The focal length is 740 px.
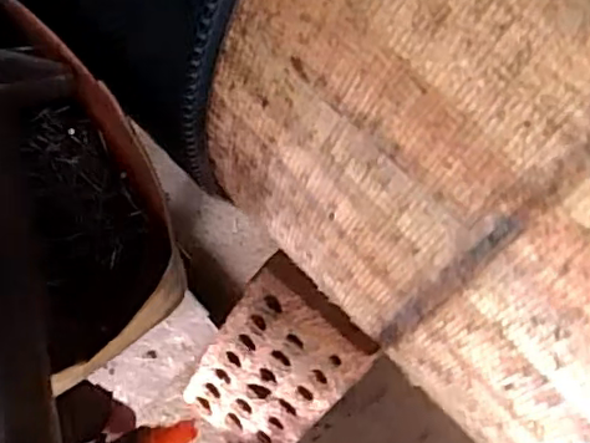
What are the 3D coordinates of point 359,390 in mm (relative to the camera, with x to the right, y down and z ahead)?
(63, 169, 747)

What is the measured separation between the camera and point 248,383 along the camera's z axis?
635 millimetres

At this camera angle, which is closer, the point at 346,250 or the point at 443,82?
the point at 443,82

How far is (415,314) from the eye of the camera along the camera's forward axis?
1.082ft

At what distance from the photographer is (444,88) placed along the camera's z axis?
0.248 metres

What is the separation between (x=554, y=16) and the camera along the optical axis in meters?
0.221

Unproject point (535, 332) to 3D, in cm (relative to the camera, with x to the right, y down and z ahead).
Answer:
(8.8, 4.1, 27.8)

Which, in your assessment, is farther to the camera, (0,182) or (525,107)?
(0,182)

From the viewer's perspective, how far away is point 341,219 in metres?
0.323

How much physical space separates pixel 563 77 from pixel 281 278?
13.57 inches

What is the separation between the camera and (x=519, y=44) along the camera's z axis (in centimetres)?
22.9

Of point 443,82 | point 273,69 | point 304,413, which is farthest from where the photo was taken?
point 304,413

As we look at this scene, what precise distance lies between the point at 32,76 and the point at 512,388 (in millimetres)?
264

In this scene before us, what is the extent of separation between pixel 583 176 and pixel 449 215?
52mm

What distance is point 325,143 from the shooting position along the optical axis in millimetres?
297

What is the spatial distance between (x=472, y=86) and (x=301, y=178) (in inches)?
3.98

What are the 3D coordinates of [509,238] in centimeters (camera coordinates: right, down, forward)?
(7.4, 0.6, 26.3)

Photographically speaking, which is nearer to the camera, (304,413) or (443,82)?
(443,82)

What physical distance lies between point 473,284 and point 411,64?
8.9cm

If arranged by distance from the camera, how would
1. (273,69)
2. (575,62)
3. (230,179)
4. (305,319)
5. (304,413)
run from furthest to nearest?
(304,413) → (305,319) → (230,179) → (273,69) → (575,62)

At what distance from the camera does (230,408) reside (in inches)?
26.33

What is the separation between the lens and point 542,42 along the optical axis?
8.86 inches

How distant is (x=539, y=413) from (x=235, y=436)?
0.424m
